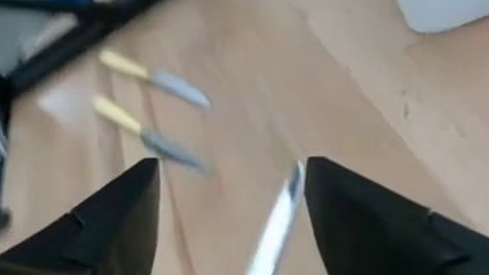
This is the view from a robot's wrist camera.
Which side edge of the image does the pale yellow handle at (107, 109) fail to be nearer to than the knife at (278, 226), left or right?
right
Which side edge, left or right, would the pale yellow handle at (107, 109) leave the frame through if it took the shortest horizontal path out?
left
